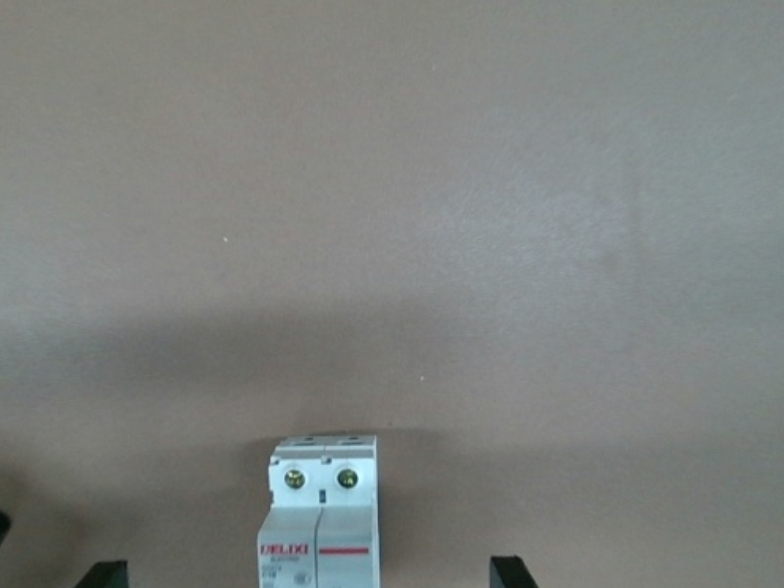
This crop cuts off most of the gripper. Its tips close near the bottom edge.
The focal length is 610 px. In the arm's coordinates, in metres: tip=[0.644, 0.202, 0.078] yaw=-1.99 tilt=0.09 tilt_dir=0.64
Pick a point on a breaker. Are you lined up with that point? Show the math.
Breaker: at (320, 558)
Spot straight below the gripper: (319, 537)
Offset right in the image ≈ 0.000 m
Offset up in the image ≈ -0.007 m
Image right, in the arm's axes = (cos(yaw), sin(yaw)) = (cos(-1.99), sin(-1.99)) = (-0.407, -0.913)
Image up, in the arm's axes = (-sin(yaw), cos(yaw)) = (0.913, -0.407)
Move = offset right × image right + offset up × image up = 0.000 × (-0.407, -0.913) + (-0.007) × (0.913, -0.407) = (-0.006, 0.003) m
Goal = tip + move = (0.644, 0.202) + (-0.006, 0.003) = (0.638, 0.205) m
Distance to move = √((-0.006)² + 0.003²) = 0.007 m
Lined up (within 0.02 m)? 0.007 < 0.02, so yes
